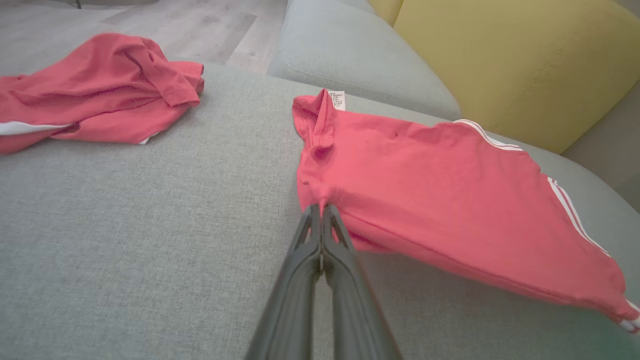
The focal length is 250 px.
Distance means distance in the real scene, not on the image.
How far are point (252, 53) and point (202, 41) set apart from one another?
11.11 inches

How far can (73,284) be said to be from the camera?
0.16 m

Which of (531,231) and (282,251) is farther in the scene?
(531,231)

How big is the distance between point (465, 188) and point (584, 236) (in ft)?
0.58

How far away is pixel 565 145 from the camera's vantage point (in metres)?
0.69

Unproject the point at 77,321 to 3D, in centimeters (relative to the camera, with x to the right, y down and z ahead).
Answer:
(-15.5, 8.3, 14.6)

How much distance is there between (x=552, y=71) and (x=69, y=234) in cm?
88.2

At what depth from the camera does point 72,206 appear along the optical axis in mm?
189

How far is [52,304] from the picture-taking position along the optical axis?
5.77 inches

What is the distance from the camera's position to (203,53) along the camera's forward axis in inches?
50.06

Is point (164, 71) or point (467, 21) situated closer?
point (164, 71)

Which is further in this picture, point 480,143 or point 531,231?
point 480,143

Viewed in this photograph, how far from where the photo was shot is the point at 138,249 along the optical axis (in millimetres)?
182

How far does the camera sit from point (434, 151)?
0.36 m

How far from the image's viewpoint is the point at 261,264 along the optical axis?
0.20 m

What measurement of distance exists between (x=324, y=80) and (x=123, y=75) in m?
0.44

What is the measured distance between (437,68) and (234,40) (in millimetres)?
1242

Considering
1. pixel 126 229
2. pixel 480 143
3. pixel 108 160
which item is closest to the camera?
pixel 126 229

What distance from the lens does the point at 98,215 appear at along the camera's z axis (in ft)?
0.62

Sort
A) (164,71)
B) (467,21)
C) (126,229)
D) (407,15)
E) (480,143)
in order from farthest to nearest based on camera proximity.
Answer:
(407,15) > (467,21) > (480,143) > (164,71) > (126,229)

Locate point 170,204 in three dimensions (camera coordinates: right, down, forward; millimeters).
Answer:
(-130, 11, 210)

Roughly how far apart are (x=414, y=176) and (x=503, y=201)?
0.400ft

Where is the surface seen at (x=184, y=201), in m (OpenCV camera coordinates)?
(-0.120, 0.009, 0.214)
